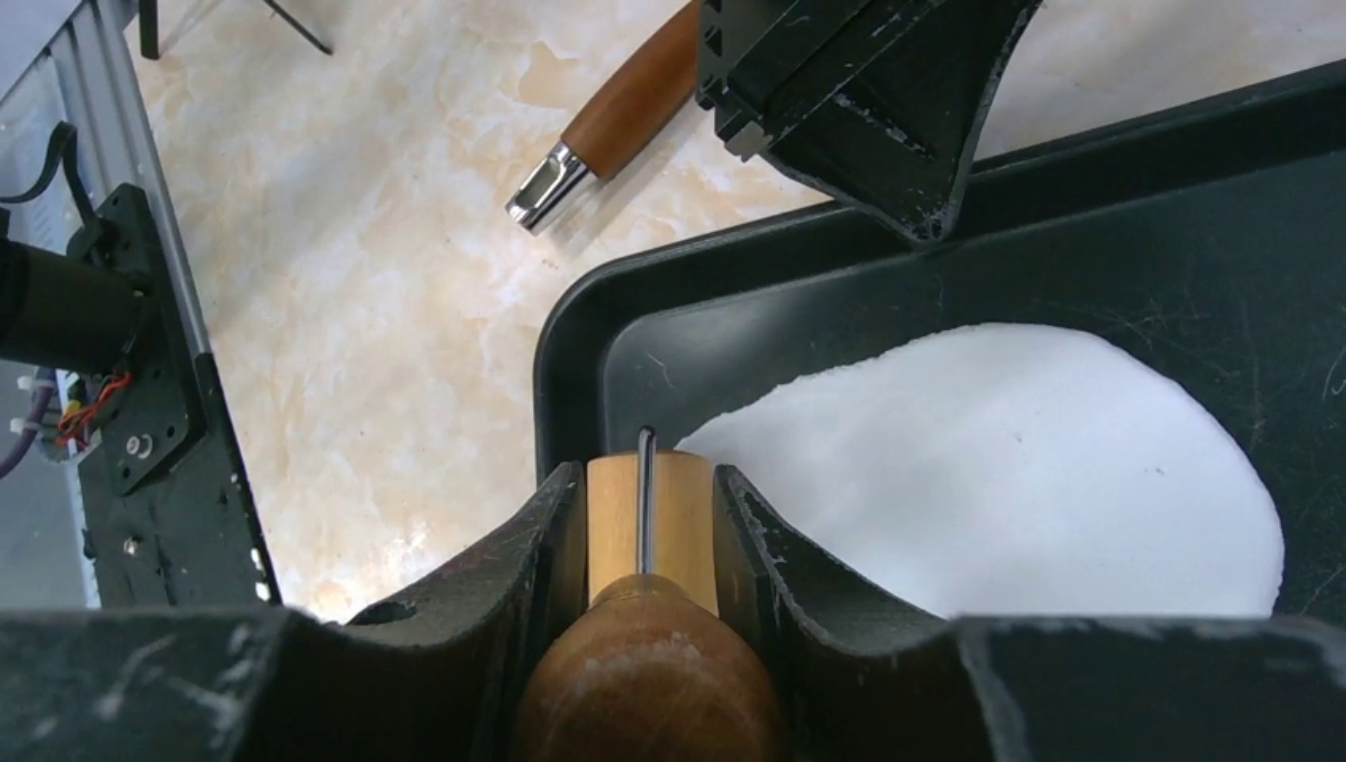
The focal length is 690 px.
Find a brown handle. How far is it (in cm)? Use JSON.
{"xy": [642, 96], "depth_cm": 26.5}
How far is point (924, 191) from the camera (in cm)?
19.4
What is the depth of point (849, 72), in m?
0.145
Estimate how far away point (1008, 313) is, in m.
0.214
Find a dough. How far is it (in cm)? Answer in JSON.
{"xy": [1011, 475], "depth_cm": 19.8}
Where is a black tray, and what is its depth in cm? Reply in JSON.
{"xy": [1151, 234], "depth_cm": 20.2}
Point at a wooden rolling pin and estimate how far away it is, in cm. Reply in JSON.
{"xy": [646, 689], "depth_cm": 6.5}
